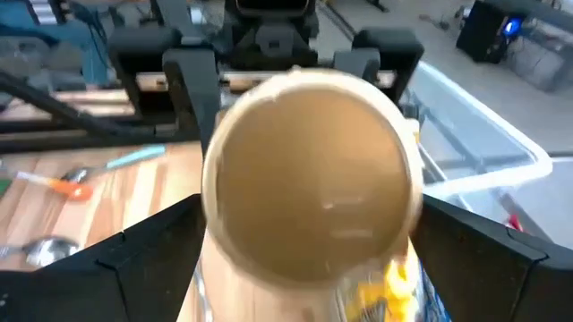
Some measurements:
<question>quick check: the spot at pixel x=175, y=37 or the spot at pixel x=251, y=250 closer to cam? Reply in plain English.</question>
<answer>The spot at pixel x=251, y=250 is in front.</answer>
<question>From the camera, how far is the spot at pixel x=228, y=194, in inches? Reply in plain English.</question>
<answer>4 inches, roughly.</answer>
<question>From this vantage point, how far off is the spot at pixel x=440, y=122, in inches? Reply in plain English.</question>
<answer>It's roughly 17 inches from the lens.</answer>
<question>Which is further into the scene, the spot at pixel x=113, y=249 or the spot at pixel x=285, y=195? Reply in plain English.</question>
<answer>The spot at pixel x=285, y=195 is deeper.</answer>
